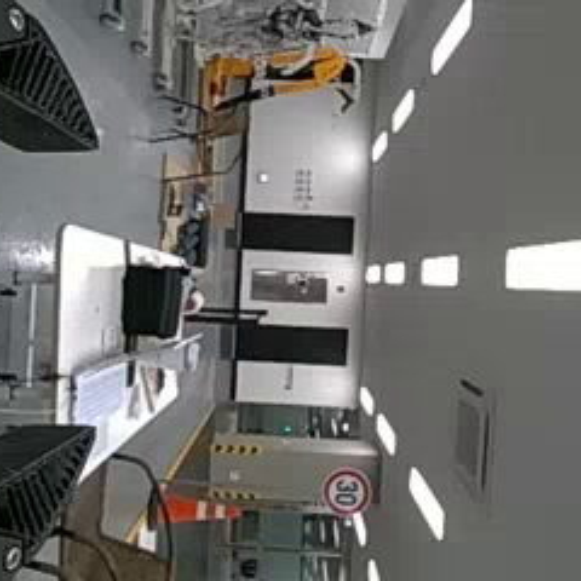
What is the Euclidean distance between the orange traffic cone at (187,509) and the round sign at (344,490)?
5.0 ft
Edge to edge, how wide is the round sign at (344,490)?
1.5 ft
